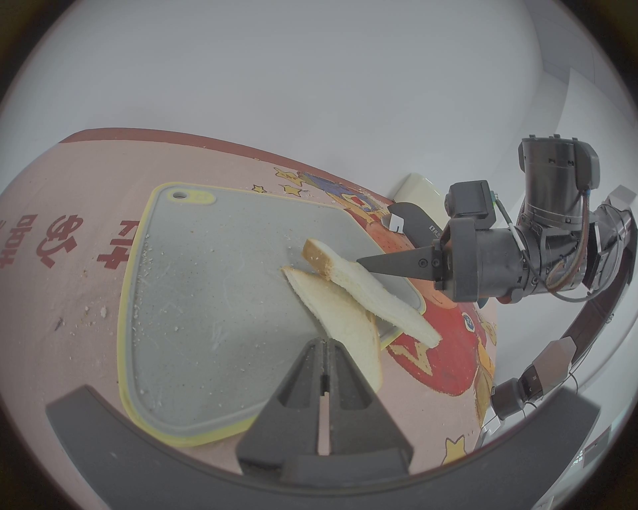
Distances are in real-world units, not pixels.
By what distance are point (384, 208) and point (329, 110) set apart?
31.9 cm

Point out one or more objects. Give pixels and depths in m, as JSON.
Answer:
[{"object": "cutting board", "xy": [198, 279], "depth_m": 0.089}]

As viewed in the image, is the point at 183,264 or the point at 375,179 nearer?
the point at 183,264

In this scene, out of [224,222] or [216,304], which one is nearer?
[216,304]

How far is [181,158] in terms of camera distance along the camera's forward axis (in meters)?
0.186

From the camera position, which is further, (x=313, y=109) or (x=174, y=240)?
(x=313, y=109)

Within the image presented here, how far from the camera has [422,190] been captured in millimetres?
575

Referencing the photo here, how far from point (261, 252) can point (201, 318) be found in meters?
0.067

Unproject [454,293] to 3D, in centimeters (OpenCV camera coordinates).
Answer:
(7.9, 2.3, 8.4)

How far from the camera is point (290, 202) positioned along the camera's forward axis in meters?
0.218

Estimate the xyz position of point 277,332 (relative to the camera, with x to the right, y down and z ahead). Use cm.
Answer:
(-2.4, 4.3, 9.0)

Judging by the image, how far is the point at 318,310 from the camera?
0.343ft

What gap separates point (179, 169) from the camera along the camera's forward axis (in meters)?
0.165

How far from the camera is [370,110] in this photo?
0.399 m

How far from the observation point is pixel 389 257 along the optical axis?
5.70 inches

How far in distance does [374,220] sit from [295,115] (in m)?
0.320

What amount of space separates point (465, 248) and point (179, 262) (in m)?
0.173

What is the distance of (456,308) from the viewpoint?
23.0cm
